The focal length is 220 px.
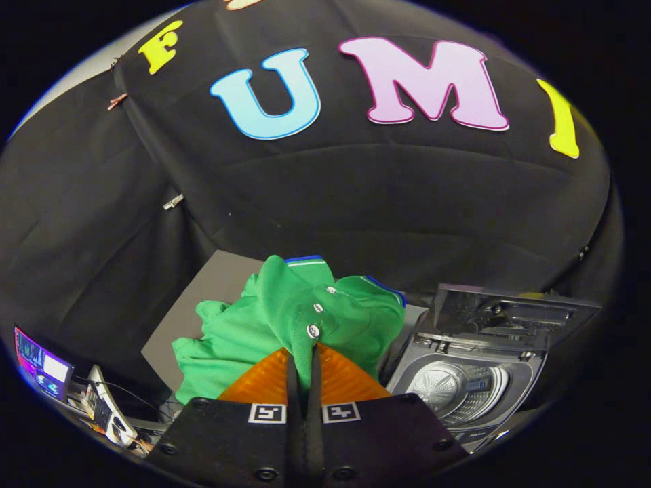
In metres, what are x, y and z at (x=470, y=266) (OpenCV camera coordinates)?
(0.582, 0.095, 0.750)

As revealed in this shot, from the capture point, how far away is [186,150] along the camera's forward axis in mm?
714

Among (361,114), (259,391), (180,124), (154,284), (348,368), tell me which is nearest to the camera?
(259,391)

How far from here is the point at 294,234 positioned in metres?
0.96

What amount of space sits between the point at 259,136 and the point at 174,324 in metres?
0.65

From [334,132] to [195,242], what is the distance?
94.1cm

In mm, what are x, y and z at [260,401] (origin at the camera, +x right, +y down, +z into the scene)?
(-25, 76, 67)

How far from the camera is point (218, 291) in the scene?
1.137 ft

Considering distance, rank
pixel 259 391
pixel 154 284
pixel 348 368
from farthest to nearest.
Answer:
pixel 154 284 → pixel 348 368 → pixel 259 391

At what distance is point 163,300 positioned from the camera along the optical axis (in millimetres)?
858

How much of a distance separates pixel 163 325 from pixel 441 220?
32.58 inches

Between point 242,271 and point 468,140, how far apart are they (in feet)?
2.15

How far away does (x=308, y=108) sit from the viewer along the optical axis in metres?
0.51

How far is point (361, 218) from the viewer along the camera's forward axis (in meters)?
0.78

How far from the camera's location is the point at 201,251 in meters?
1.08

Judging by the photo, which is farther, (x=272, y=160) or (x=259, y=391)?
(x=272, y=160)

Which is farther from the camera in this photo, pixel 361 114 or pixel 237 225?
pixel 237 225

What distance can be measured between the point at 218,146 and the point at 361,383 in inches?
34.29

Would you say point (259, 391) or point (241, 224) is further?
point (241, 224)

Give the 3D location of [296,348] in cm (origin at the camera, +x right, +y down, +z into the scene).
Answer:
(-1.6, 7.2, 12.0)

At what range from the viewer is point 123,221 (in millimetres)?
664

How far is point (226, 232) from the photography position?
110.9 centimetres

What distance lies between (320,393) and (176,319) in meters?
0.37
